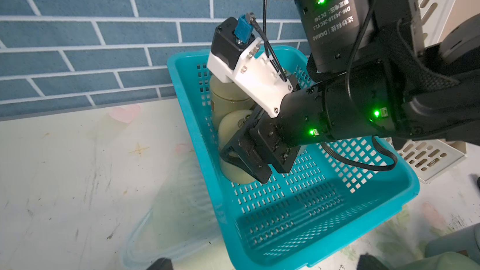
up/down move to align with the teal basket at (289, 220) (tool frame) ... Down by 14.5 centimeters.
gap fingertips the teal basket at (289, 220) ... 22.2 centimeters.
